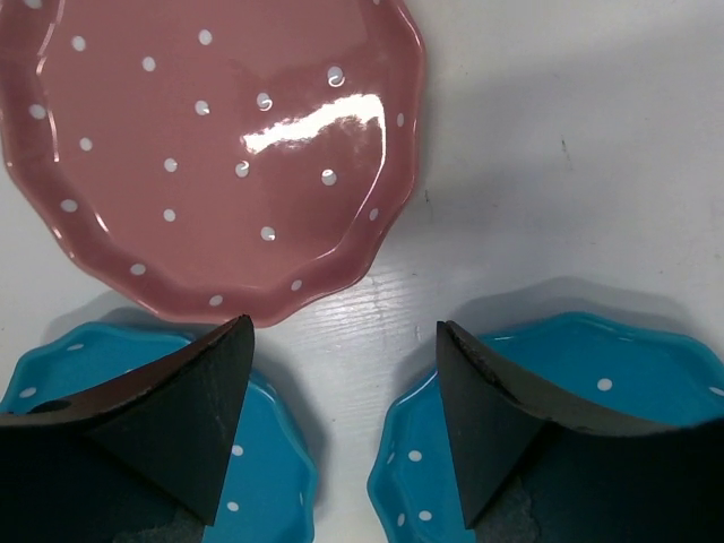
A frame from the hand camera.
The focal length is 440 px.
Question: Is the spot at pixel (658, 229) less than 300 mm from the camera? Answer yes or no.
Answer: Yes

Question: Give me the range from the camera to the spot at pixel (640, 76). Give it in mm. No need to be exact.
Answer: 179 mm

Question: What's the distance to the spot at pixel (513, 217) from the camera position (mm)? No need to be exact.
Answer: 204 mm

Question: For this image, determine the depth of the spot at pixel (416, 381). Give it in mm. No need to be exact.
Answer: 238 mm

Question: Depth to the spot at pixel (128, 511), please. Give it in mm. No need to be exact.
Answer: 74 mm

Question: Tell me how far into the scene the spot at pixel (707, 121) sits, measured from the camera. Give it in mm. No need to be exact.
Answer: 181 mm

Question: Camera-to-spot at pixel (396, 474) range (mm)? No need to be exact.
Answer: 242 mm

Question: Please compute the straight-line distance between the spot at pixel (396, 474) and the spot at pixel (128, 511). Give it in mm. No need to be exact.
Answer: 191 mm

